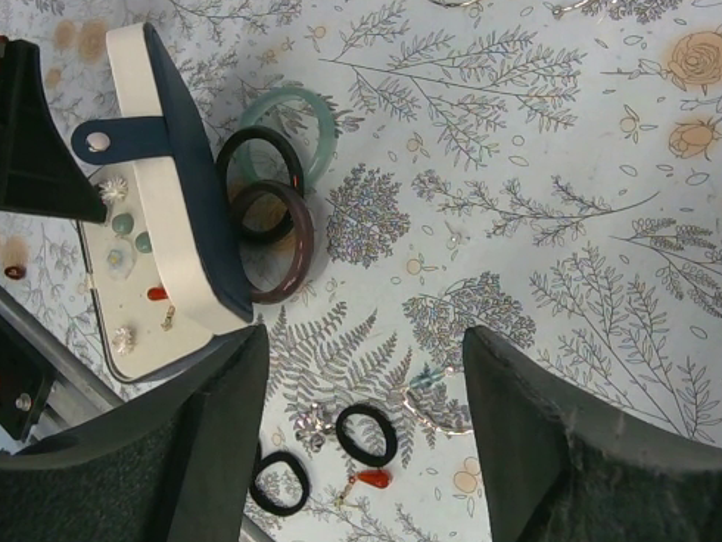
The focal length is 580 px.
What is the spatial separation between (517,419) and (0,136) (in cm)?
34.5

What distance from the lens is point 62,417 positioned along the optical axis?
1.541 ft

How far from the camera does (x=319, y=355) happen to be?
1.184ft

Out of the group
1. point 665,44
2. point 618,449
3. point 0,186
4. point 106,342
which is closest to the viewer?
point 618,449

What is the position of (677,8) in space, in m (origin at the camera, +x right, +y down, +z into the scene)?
(0.157, -0.131, 0.279)

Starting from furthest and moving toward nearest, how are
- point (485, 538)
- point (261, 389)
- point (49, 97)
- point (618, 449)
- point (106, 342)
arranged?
point (49, 97), point (106, 342), point (485, 538), point (261, 389), point (618, 449)

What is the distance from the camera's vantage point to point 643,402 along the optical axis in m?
0.276

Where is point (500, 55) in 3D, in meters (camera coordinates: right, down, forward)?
(0.078, -0.121, 0.320)

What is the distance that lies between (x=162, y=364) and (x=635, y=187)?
0.983 feet

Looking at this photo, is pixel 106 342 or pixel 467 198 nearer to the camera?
pixel 467 198

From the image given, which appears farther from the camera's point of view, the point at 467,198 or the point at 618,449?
the point at 467,198

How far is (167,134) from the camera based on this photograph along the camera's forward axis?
0.270 meters

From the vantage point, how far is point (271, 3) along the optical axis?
39.8 cm

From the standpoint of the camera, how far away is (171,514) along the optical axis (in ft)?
0.260

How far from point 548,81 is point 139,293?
288 millimetres

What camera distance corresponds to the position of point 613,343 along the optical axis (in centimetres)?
28.3

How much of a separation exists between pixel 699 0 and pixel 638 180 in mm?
92

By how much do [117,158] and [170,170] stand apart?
2.3 cm

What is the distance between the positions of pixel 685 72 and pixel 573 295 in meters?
0.121

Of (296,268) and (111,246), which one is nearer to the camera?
(296,268)

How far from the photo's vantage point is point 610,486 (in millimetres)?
60

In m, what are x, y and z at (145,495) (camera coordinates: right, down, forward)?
(-0.026, 0.027, 0.071)

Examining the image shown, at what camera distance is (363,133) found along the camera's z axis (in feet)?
1.172
